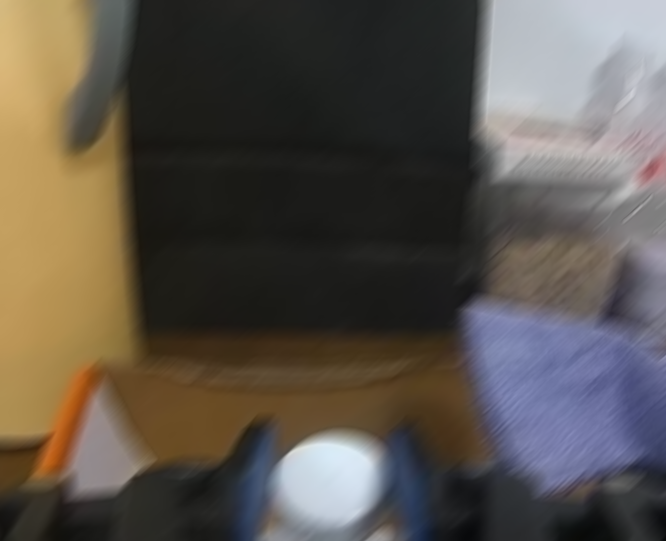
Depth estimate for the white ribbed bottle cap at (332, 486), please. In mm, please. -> Around 129 mm.
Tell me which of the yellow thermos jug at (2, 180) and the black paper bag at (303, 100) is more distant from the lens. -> The black paper bag.
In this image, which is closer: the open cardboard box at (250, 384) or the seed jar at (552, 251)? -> The open cardboard box.
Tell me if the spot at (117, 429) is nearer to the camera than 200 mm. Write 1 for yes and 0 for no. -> 0
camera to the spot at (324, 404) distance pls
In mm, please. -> Around 301 mm.
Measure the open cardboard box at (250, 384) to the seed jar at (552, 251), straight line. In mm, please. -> Around 261 mm.
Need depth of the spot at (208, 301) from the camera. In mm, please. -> Around 468 mm.
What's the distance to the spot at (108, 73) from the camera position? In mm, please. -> Around 273 mm.
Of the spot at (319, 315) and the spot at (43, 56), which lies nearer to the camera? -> The spot at (43, 56).
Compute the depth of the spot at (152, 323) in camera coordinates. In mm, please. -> Around 471 mm.
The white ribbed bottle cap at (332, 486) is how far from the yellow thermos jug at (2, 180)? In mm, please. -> Around 237 mm.
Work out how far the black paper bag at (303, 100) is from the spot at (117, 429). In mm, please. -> Around 247 mm.
